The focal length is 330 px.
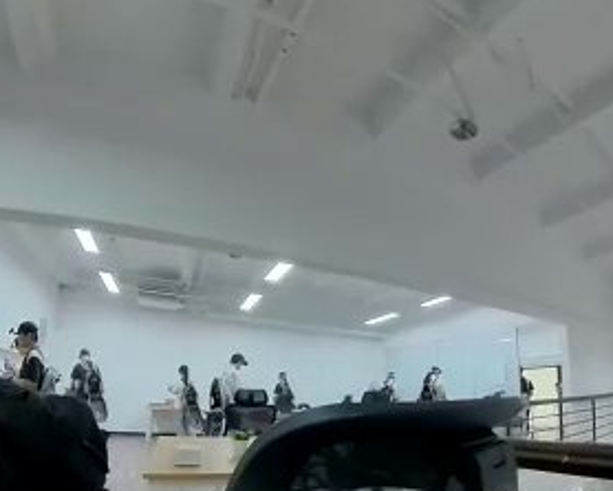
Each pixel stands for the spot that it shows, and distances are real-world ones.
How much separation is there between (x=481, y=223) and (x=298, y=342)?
408.9cm

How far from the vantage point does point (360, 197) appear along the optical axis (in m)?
2.977

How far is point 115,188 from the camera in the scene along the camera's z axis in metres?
2.205

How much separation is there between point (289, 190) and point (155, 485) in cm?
215.3

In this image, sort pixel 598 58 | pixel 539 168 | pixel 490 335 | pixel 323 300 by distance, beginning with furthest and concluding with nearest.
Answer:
pixel 323 300
pixel 490 335
pixel 539 168
pixel 598 58

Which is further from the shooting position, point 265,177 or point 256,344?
point 256,344

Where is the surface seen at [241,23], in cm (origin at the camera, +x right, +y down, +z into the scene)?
(-46.8, -145.7, 211.9)

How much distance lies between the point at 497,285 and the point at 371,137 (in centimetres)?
216.8

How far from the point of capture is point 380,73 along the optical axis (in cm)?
261.8

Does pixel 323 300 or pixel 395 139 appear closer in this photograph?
pixel 395 139

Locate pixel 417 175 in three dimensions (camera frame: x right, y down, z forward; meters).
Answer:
(1.113, -0.755, 3.332)

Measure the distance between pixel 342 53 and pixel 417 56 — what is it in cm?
56.9

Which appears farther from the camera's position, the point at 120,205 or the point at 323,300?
the point at 323,300

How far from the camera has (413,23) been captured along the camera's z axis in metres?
2.171

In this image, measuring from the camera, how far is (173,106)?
251.3 cm

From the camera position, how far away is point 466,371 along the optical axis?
4.852m

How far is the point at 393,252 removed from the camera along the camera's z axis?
297.3 cm

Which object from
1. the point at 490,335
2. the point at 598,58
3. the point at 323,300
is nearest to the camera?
the point at 598,58

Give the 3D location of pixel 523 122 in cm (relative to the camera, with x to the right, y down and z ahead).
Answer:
(202.6, -130.7, 280.9)

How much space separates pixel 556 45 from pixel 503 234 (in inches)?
90.18

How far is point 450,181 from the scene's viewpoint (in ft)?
11.466

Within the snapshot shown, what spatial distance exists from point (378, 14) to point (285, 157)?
1.258m

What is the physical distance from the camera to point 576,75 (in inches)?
86.53
